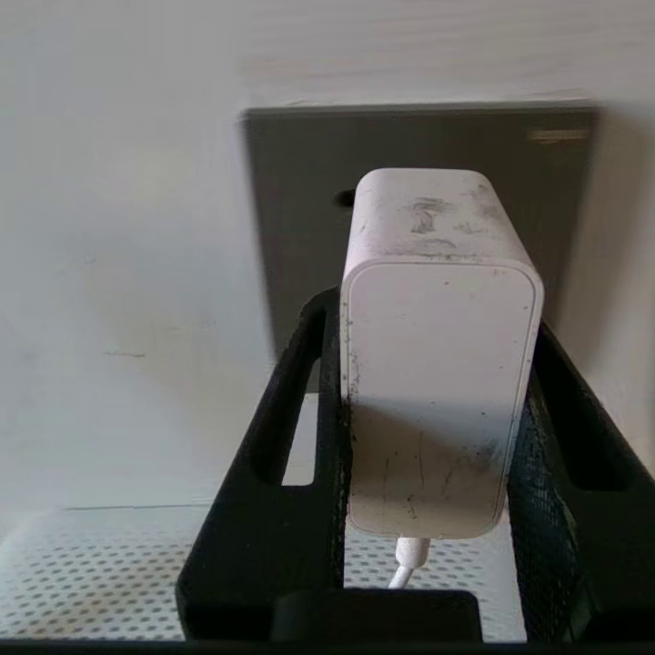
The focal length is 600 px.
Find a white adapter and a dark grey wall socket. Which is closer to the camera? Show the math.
White adapter: pixel (441, 280), depth ≈ 8.7 cm
Dark grey wall socket: pixel (319, 146), depth ≈ 15.7 cm
Compare the depths: 8.7 < 15.7
Answer: white adapter
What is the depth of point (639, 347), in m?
0.217
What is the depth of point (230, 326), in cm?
19.7
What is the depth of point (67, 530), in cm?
24.2
